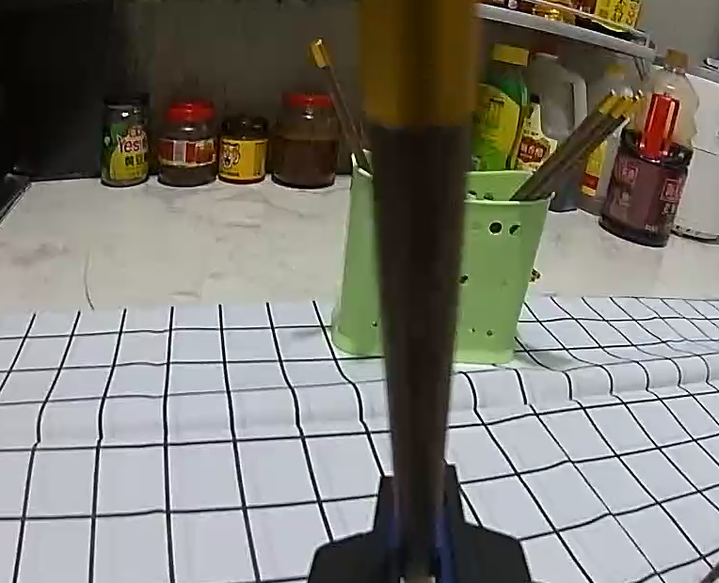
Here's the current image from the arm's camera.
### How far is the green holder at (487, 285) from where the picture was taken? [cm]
About 40.5 centimetres

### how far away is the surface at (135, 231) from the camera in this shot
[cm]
About 61.1 centimetres

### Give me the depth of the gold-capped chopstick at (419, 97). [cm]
About 4.2 centimetres

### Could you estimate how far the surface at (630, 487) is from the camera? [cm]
About 31.2 centimetres

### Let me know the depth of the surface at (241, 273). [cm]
About 53.7 centimetres

